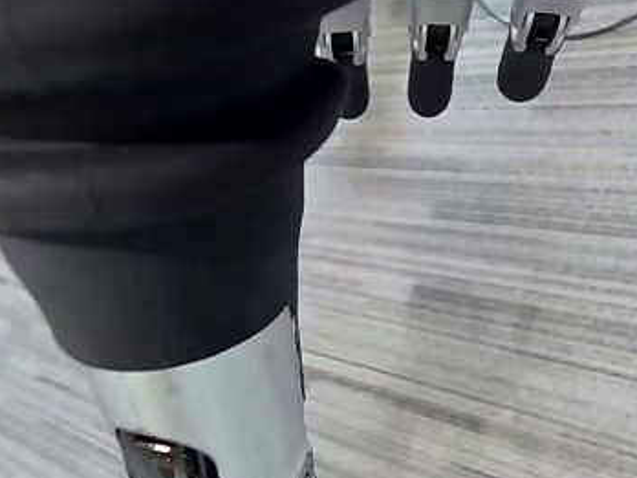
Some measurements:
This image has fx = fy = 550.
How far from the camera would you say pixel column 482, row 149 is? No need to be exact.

28 in

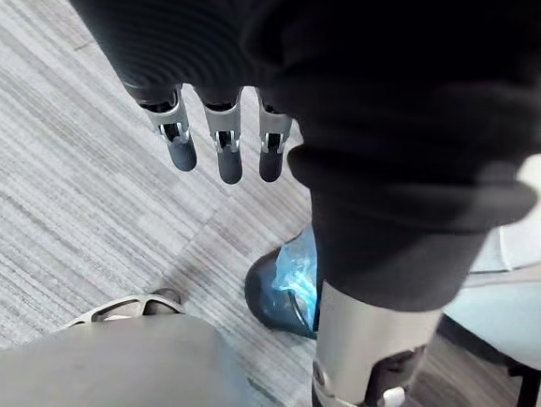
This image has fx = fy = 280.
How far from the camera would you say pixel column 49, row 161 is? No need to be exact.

21 in

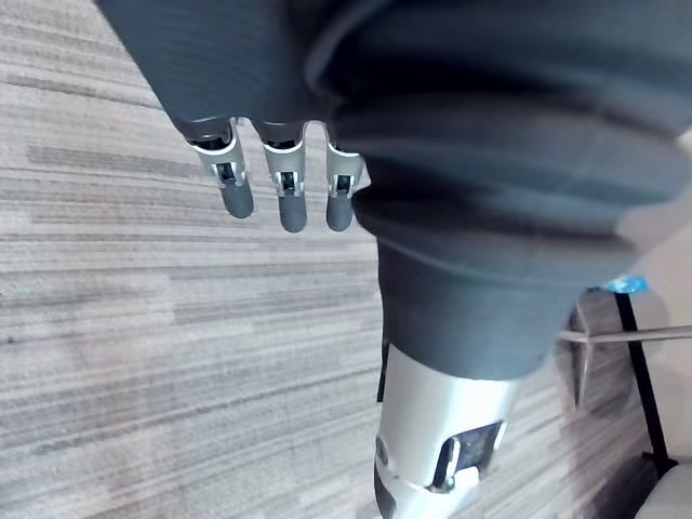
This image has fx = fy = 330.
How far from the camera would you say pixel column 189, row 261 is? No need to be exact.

21 in

